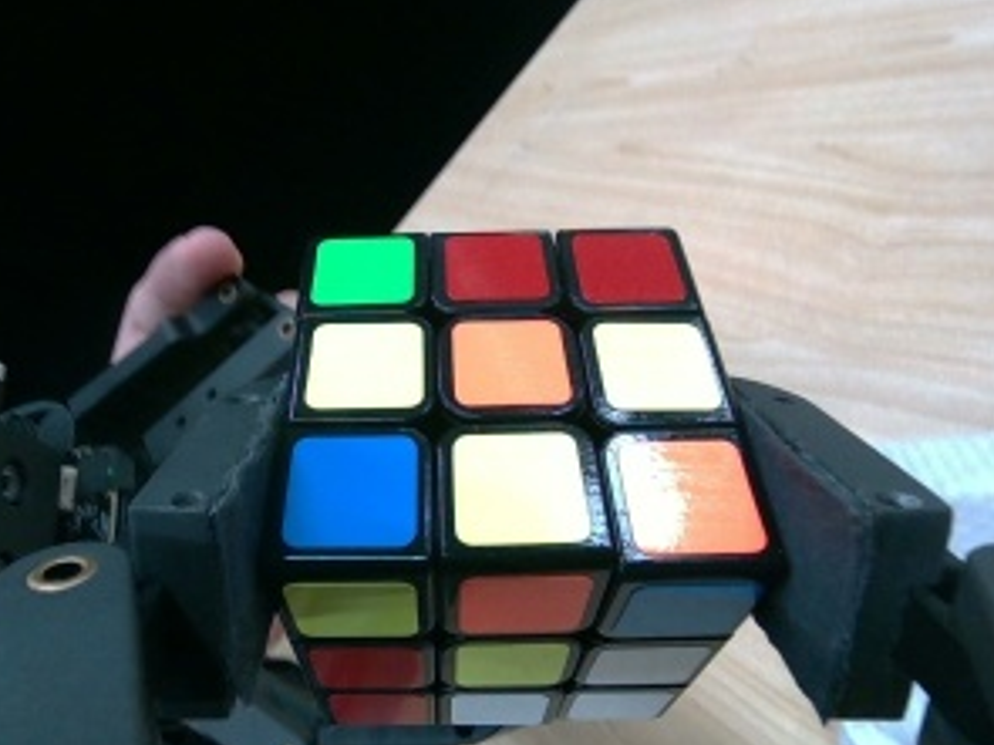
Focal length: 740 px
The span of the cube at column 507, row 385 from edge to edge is 53 mm.
